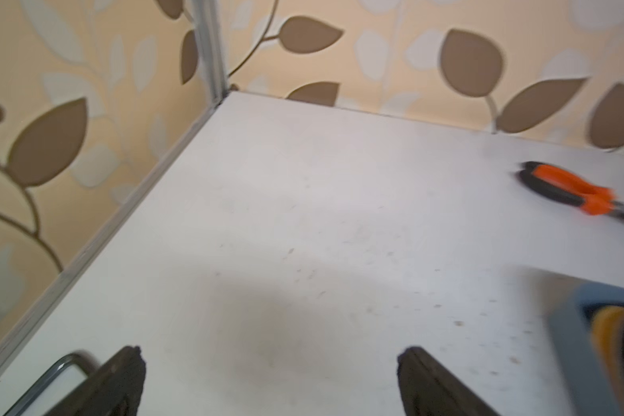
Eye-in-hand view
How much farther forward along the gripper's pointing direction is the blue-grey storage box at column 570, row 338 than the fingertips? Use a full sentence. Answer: Depth-wise, along the approach, the blue-grey storage box at column 570, row 338 lies in front of the fingers by 89 millimeters.
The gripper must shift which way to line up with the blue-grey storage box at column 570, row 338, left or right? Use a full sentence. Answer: To bring the tool in line with the blue-grey storage box at column 570, row 338, nudge it right.
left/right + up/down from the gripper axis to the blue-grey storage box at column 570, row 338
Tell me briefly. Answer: Move 248 millimeters right and 102 millimeters down.
